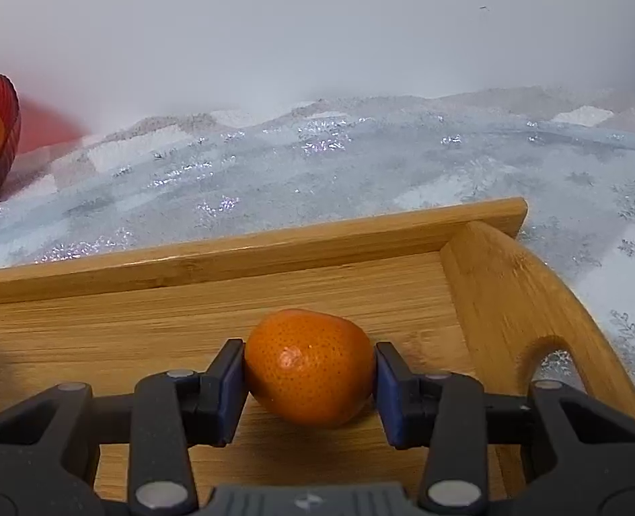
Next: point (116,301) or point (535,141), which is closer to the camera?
Point (116,301).

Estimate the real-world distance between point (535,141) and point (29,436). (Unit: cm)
34.7 cm

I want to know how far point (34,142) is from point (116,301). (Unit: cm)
They're about 43.9 cm apart.

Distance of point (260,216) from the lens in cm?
The camera is 29.5 cm from point (260,216).

